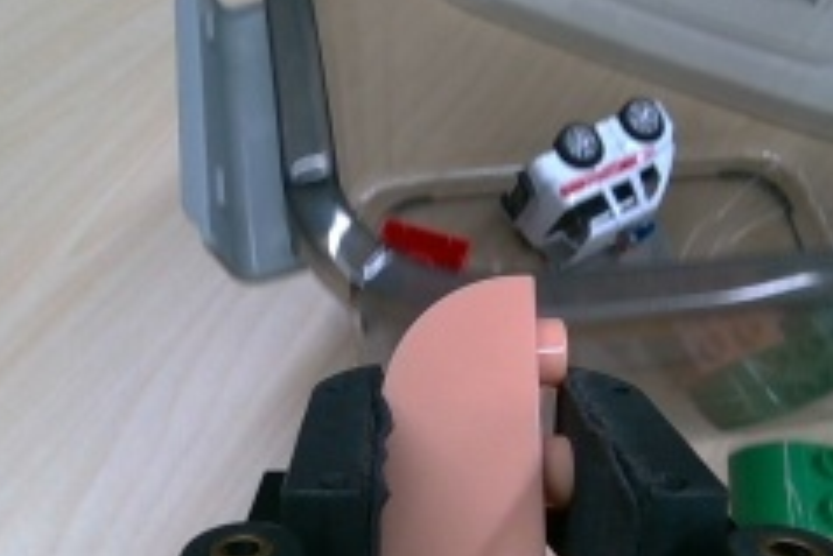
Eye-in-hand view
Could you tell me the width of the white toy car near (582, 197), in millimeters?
63
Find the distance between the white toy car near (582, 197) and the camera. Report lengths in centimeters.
26.1
